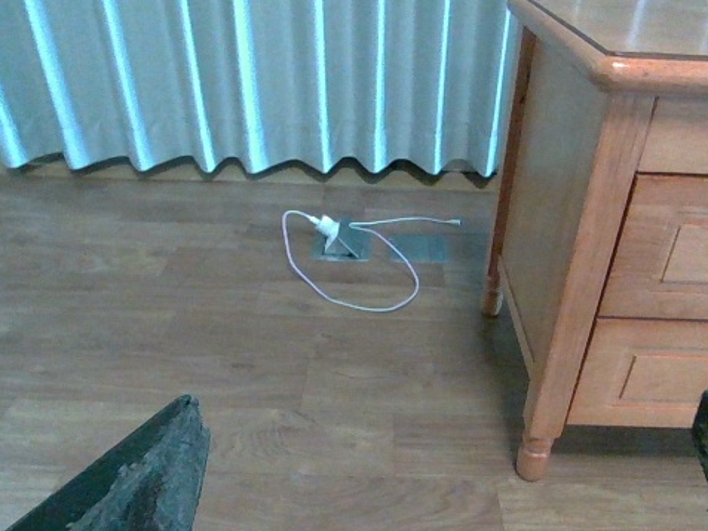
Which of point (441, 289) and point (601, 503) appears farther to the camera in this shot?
point (441, 289)

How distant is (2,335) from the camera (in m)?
0.984

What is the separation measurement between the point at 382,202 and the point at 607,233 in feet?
3.117

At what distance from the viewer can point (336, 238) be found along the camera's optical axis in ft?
4.068

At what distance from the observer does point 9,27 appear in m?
1.364

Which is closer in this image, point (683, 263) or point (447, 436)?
point (683, 263)

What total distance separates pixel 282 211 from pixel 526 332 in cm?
77.7

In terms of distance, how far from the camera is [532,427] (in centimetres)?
65.9

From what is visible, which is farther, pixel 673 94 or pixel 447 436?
pixel 447 436

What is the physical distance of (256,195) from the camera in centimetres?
146.1

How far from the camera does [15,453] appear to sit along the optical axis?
77.4cm

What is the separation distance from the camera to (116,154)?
153.1 cm

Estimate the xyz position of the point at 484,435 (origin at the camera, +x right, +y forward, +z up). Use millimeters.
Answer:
(179, 793, -233)

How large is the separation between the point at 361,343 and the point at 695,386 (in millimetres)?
511

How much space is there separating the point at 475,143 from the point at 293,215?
1.653ft

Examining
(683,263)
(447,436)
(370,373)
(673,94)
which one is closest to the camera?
(673,94)

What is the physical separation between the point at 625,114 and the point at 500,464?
1.555ft

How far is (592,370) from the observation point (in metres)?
0.595

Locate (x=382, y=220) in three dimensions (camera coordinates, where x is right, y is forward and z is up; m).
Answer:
(0.065, 1.353, 0.101)

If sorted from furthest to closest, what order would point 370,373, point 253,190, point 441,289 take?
1. point 253,190
2. point 441,289
3. point 370,373

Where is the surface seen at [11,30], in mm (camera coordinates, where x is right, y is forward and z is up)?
(-754, 1368, 516)

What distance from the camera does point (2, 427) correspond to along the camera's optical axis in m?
0.810

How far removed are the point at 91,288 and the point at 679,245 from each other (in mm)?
969
